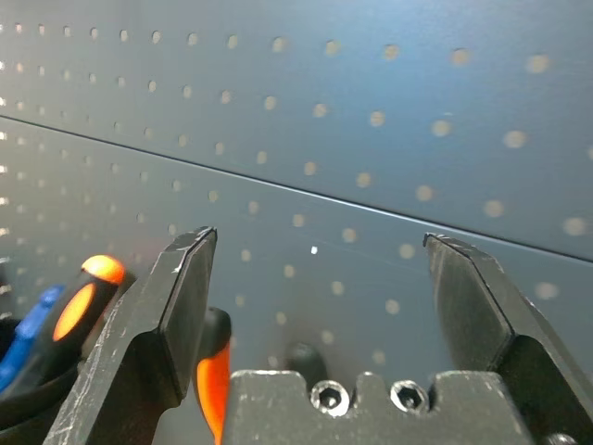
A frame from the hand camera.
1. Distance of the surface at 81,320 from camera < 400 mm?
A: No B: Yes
B
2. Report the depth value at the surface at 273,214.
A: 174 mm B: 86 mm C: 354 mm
A
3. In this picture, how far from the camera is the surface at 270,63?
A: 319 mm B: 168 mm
B
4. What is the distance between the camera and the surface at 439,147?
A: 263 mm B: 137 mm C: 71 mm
B
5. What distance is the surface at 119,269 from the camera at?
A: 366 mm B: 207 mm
B
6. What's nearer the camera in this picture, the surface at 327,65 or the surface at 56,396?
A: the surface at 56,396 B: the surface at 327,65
B
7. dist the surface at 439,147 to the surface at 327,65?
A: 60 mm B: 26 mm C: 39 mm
A
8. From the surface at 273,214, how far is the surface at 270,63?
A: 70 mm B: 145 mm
A
